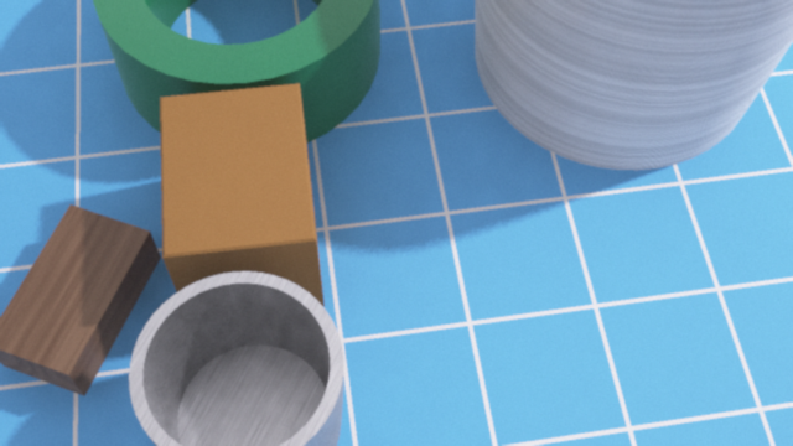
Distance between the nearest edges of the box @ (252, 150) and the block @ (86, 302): 10 millimeters
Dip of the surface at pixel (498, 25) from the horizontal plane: 87 deg
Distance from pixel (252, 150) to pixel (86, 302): 80 millimeters
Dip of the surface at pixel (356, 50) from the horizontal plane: 90 deg
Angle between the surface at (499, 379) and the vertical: 90 deg
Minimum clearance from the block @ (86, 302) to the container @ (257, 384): 29 millimeters
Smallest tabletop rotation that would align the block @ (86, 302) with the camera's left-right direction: 70 deg
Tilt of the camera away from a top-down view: 30 deg
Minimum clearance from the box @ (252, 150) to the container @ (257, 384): 8 millimeters
